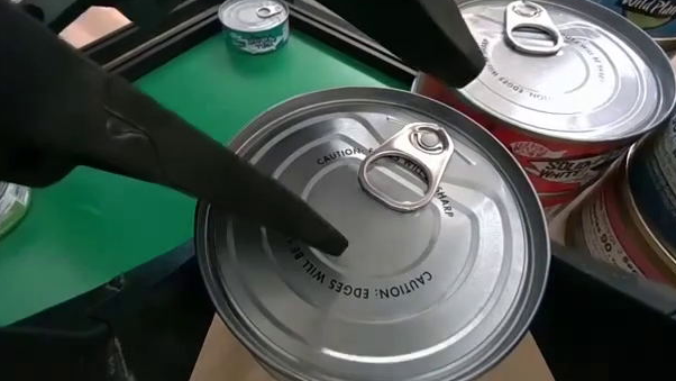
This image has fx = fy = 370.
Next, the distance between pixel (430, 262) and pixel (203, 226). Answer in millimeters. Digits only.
52
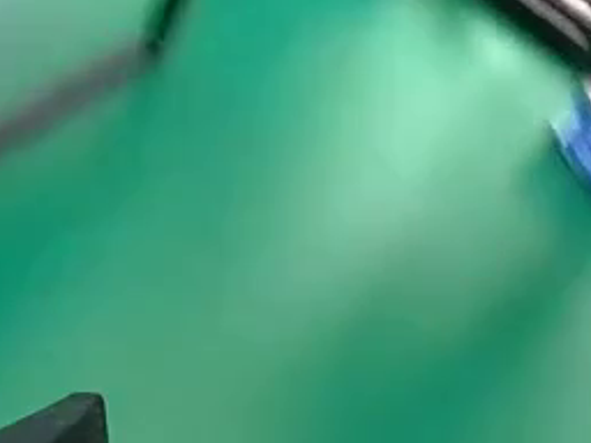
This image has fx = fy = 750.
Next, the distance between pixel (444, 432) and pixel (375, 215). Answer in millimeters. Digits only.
98
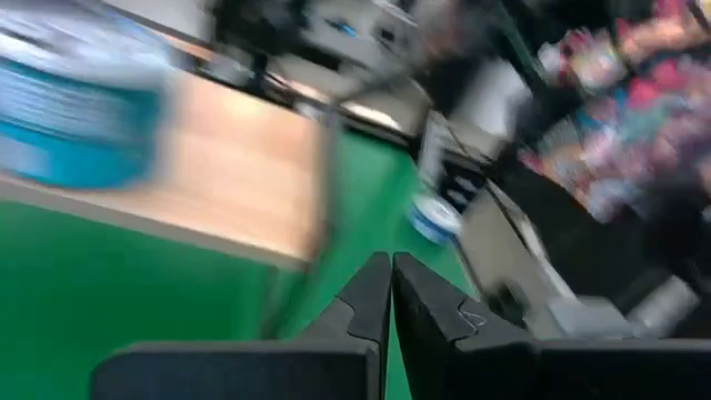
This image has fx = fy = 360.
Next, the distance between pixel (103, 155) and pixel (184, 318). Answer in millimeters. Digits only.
177
